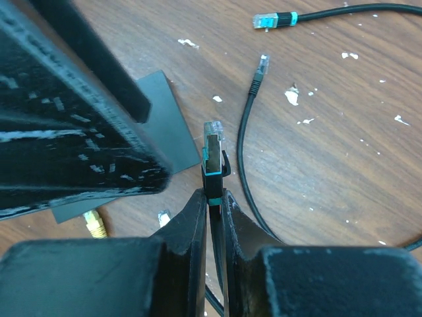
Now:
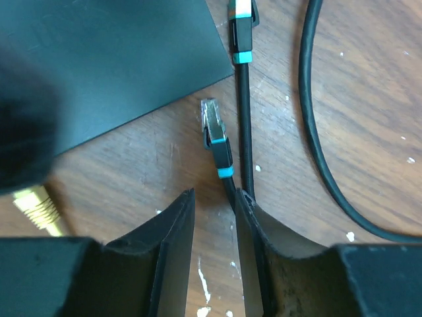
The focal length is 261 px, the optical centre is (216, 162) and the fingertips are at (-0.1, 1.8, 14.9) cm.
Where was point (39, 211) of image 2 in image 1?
[98, 231]
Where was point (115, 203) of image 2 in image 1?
[138, 230]
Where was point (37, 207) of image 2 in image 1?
[97, 228]
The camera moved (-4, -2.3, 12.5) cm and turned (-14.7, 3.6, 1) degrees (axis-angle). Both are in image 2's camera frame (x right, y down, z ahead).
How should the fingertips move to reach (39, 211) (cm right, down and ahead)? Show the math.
Match in image 1: (98, 231)
Lens distortion: small
Without the rotation = (98, 231) rotated by (14.7, -3.6, -1) degrees = (83, 166)
Shift in y = 166 - 211 = -45 px
Pixels from centre = 166 - 162 = 4 px
Depth = (focal length * move down - pixels from centre * move ahead) / shift = (261 * (-2.3) - 4 * 12.5) / (-45) = (-600.3 - 50) / (-45) = -650.3 / (-45) = 14.5 cm
Right of the camera: about -10.0 cm
Down from the camera: about 2.8 cm
From the fingertips = (right, down, depth) - fingertips = (-10.0, 2.8, 14.5) - (-0.1, 1.8, 14.9) = (-9.9, 1.0, -0.4) cm
Between the fingers? no
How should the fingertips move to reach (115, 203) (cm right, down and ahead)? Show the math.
Match in image 1: (138, 230)
Lens distortion: small
Without the rotation = (138, 230) rotated by (14.7, -3.6, -1) degrees = (123, 164)
Shift in y = 164 - 203 = -39 px
Pixels from centre = 164 - 162 = 2 px
Depth = (focal length * move down - pixels from centre * move ahead) / shift = (261 * (-2.3) - 2 * 12.5) / (-39) = (-600.3 - 25) / (-39) = -625.3 / (-39) = 16.0 cm
Right of the camera = (x - centre x) * depth / focal length = (115 - 216) * 16.0 / 261 = -6.2 cm
Down from the camera = (y - centre y) * depth / focal length = (203 - 162) * 16.0 / 261 = 2.5 cm
From the fingertips = (right, down, depth) - fingertips = (-6.2, 2.5, 16.0) - (-0.1, 1.8, 14.9) = (-6.1, 0.7, 1.1) cm
Between the fingers? no
